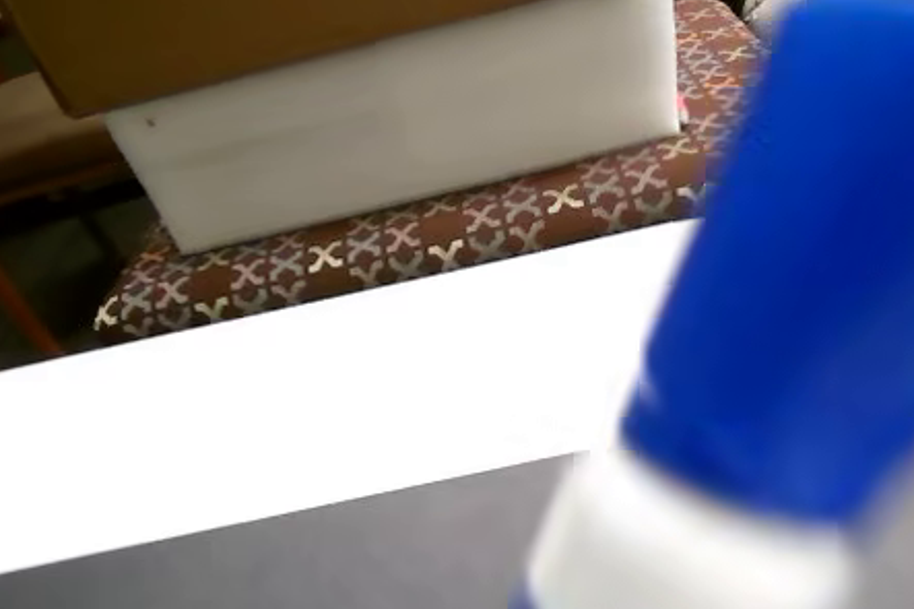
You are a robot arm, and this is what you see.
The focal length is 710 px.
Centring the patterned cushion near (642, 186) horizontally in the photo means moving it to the left.
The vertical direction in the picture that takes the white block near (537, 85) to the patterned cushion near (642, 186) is down.
